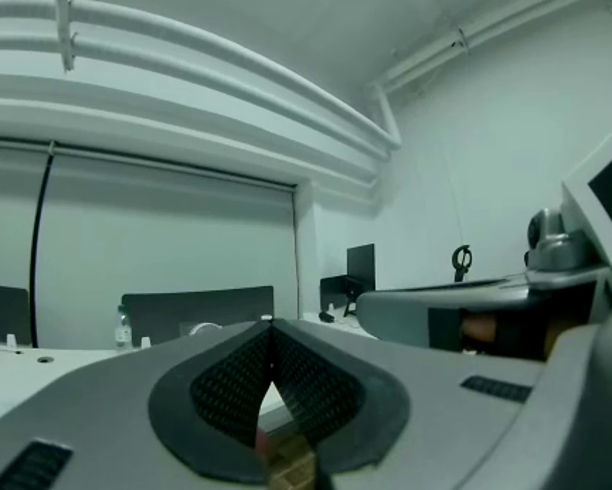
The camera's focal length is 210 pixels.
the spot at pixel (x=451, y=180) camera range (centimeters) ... 187.5
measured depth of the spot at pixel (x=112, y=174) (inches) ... 34.2
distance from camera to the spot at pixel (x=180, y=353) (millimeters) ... 70
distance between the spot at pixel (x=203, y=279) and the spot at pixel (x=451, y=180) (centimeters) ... 229.2
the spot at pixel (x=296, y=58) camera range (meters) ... 1.707
